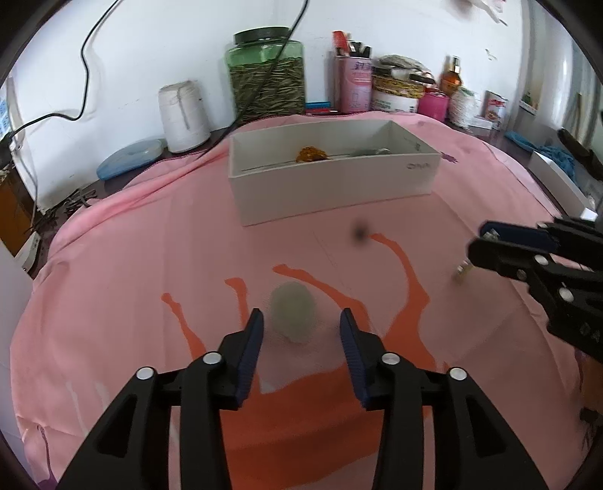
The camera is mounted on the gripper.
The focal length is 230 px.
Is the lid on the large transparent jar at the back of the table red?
No, it is green.

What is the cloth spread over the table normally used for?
It is normally used to cover and protect the surface of a table.

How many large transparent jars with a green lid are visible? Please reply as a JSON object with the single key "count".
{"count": 1}

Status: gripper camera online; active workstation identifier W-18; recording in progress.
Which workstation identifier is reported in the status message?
The reported workstation identifier is W-18.

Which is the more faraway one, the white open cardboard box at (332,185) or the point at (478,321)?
The white open cardboard box at (332,185)

